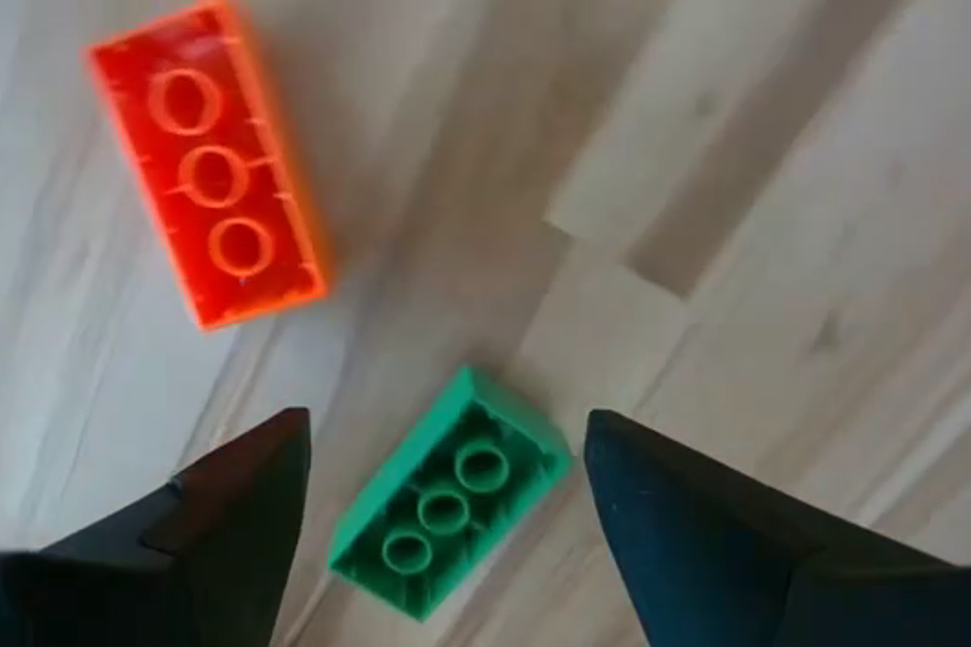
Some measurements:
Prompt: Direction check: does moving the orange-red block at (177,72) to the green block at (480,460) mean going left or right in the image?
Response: Right.

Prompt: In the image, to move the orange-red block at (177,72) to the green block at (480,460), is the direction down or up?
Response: Down.

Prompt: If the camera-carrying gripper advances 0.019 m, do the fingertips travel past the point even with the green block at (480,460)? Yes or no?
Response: No.

